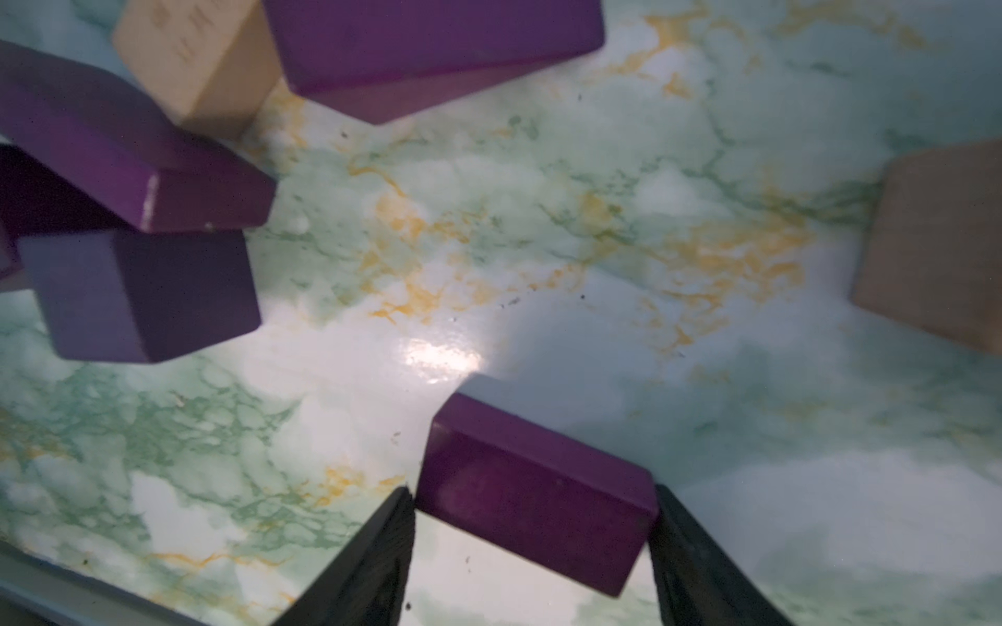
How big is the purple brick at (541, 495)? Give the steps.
Real size ~ 5.8 cm
Opposite edges: (427, 446), (646, 540)
Apparent size = sqrt((646 - 427)**2 + (540 - 446)**2) = 238 px
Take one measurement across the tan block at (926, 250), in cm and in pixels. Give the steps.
Real size ~ 3.2 cm
Opposite edges: (926, 151), (926, 330)
Apparent size = 330 - 151 = 179 px
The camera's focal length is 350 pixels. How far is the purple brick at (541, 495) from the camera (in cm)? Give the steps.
Depth = focal length * real size / apparent size = 350 * 5.8 / 238 = 8.5 cm
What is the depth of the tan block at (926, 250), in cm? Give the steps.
Depth = focal length * real size / apparent size = 350 * 3.2 / 179 = 6.3 cm
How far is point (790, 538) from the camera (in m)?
0.095
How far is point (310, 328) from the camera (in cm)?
10.9
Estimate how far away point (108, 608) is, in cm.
15.4
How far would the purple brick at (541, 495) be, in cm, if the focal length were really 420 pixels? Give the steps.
Depth = focal length * real size / apparent size = 420 * 5.8 / 238 = 10.2 cm
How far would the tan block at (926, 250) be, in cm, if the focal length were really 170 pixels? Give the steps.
Depth = focal length * real size / apparent size = 170 * 3.2 / 179 = 3.0 cm
